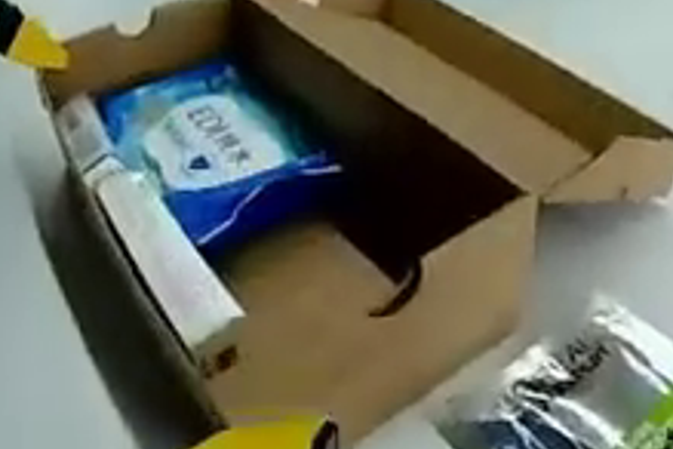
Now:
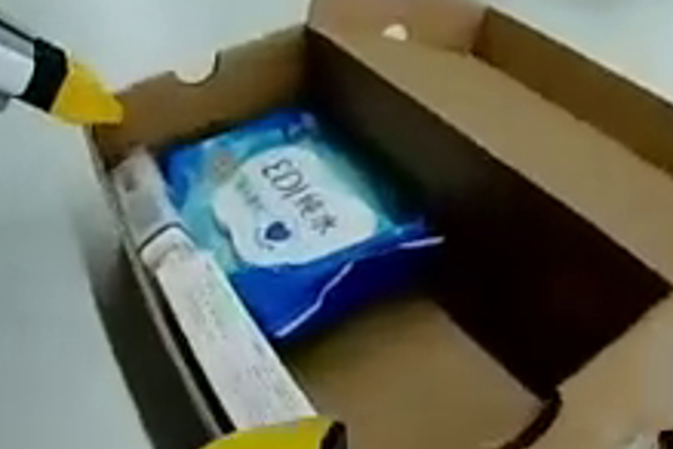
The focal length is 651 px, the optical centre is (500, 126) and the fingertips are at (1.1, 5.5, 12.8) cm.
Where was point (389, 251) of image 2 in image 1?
[294, 176]
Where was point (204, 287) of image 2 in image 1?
[140, 203]
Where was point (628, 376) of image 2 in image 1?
[488, 275]
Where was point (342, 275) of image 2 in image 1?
[254, 194]
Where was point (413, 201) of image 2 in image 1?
[317, 139]
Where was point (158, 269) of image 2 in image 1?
[99, 188]
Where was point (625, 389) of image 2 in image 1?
[486, 286]
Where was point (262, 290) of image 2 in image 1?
[187, 207]
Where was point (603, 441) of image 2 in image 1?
[472, 334]
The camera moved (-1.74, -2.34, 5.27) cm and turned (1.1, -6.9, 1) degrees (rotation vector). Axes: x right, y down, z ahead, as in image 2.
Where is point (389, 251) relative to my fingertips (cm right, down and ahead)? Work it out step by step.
In image 1: (294, 176)
Lens distortion: small
With the camera's turn undone = (294, 176) rotated by (-1.1, 6.9, -1) degrees = (378, 190)
Disparity in y = 190 - 251 = -61 px
Pixels from centre = 190 - 126 = 64 px
Depth = (focal length × move down - pixels from centre × move ahead) / disparity = (651 × (-2.34) - 64 × 5.27) / (-61) = (-1523.34 - 337.28) / (-61) = -1860.62 / (-61) = 30.5 cm
Right of the camera ≈ -5.3 cm
Down from the camera ≈ 6.0 cm
From the fingertips = (right, down, depth) - fingertips = (-5.3, 6.0, 30.5) - (1.1, 5.5, 12.8) = (-6.4, 0.5, 17.7) cm
Is that point where the fingertips would close? no
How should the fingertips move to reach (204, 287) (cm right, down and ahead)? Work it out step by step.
In image 1: (140, 203)
Lens distortion: too large to triangulate
Depth by eye ≈ 24.1 cm
Right of the camera ≈ -12.1 cm
Down from the camera ≈ 6.6 cm
From the fingertips = (right, down, depth) - fingertips = (-12.1, 6.6, 24.1) - (1.1, 5.5, 12.8) = (-13.2, 1.1, 11.3) cm
Is that point where the fingertips would close? no
